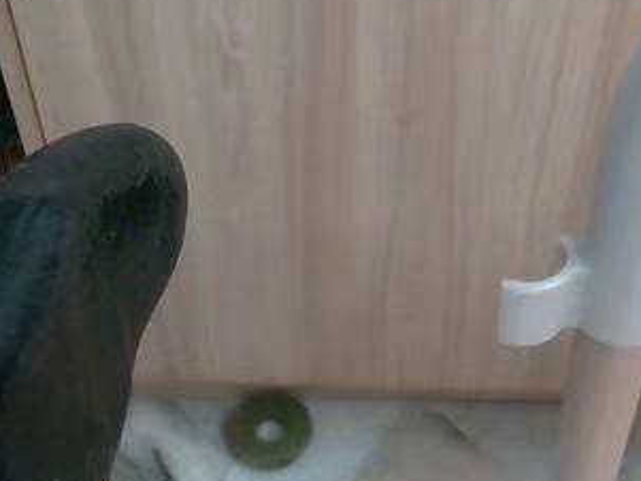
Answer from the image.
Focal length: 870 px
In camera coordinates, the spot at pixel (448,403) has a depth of 99.8 cm.
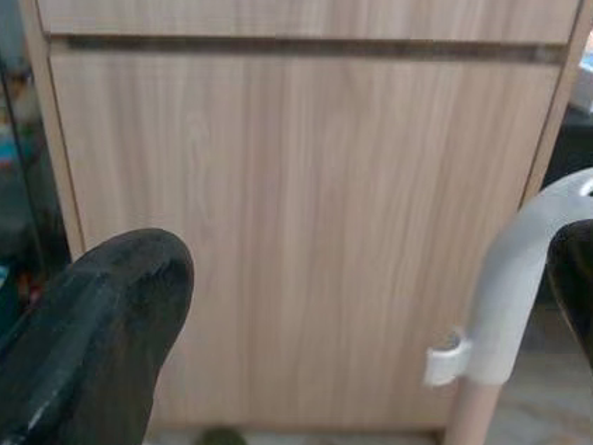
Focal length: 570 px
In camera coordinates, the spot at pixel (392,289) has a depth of 78.6 cm.
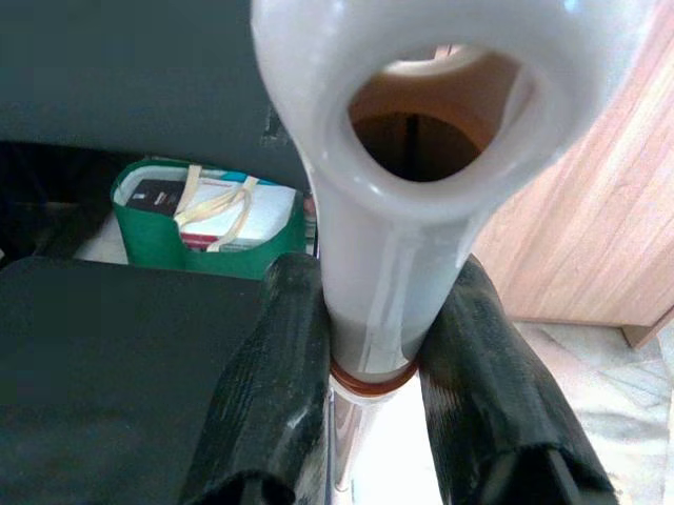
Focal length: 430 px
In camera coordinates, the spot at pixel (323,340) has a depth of 7.1 cm.
